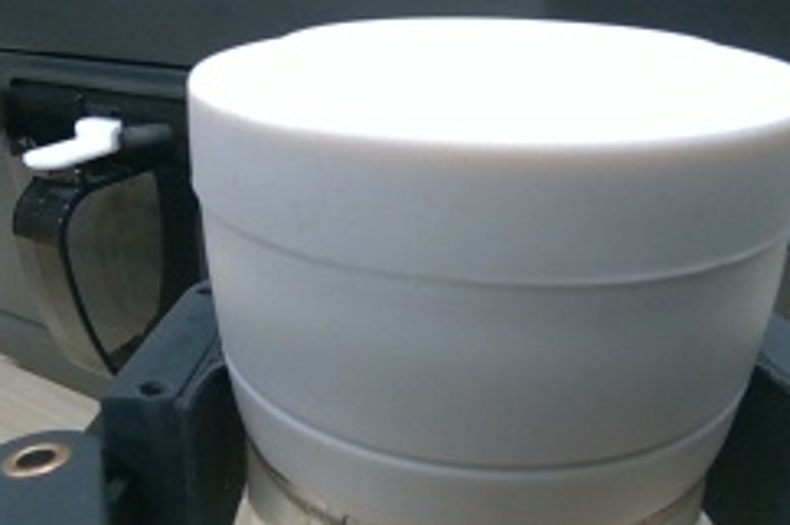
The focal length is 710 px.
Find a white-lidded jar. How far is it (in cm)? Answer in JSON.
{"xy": [497, 229], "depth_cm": 5.2}
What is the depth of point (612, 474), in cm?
6.4
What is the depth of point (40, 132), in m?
0.199
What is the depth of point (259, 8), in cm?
15.1
